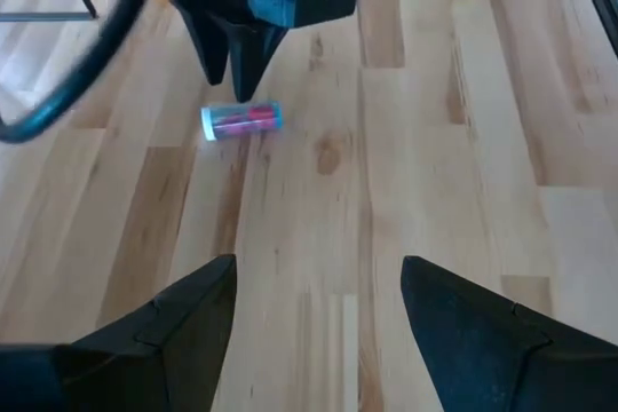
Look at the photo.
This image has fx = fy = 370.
Robot: what's my move to the pink-filled medicine bottle in my own frame, on all axes? (Unit: mm) Reply in plain English.
Answer: To get to the pink-filled medicine bottle: 62 millimetres left, 20 millimetres up and 213 millimetres forward.
